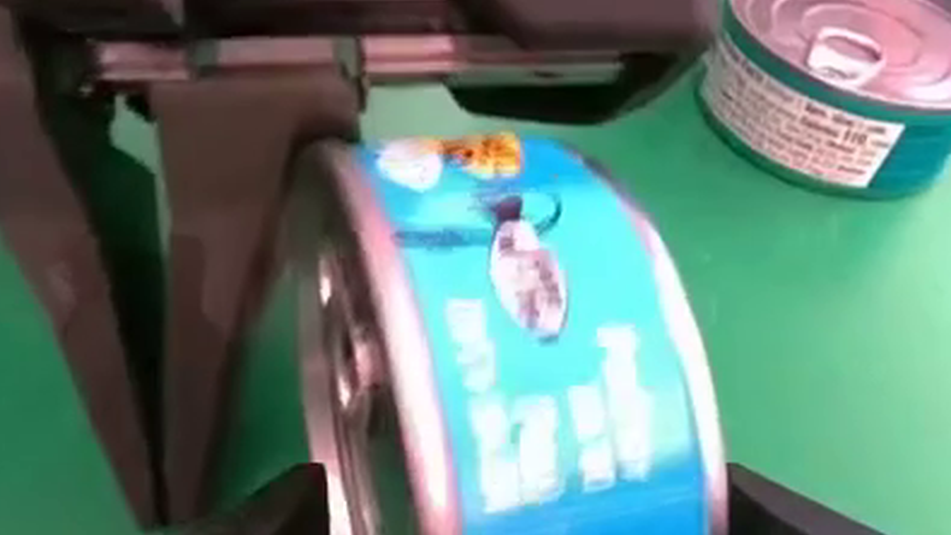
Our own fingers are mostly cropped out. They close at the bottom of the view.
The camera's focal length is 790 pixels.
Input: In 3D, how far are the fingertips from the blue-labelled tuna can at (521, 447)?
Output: 3.5 cm
